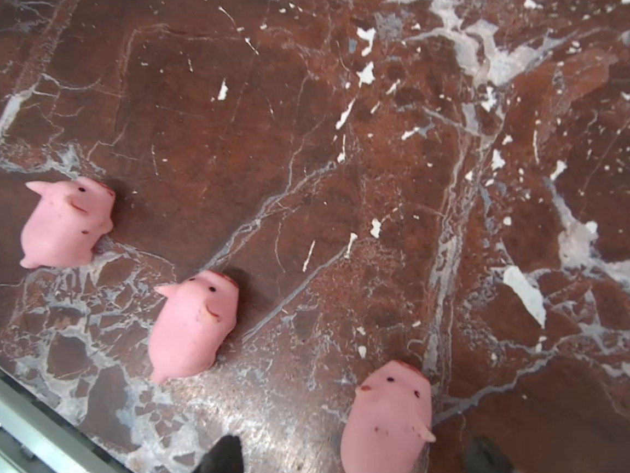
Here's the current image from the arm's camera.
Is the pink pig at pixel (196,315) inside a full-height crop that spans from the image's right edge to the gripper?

no

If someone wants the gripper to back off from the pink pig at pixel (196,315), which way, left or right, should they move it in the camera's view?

right

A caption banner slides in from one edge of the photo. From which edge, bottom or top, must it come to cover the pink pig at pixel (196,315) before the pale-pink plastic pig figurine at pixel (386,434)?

top

